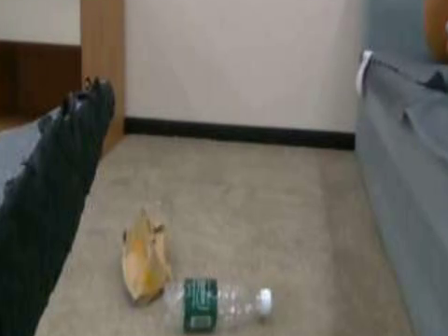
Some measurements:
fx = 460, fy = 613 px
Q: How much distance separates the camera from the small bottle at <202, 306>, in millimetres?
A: It's 743 mm away.
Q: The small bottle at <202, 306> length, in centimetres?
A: Around 19.3 cm long.
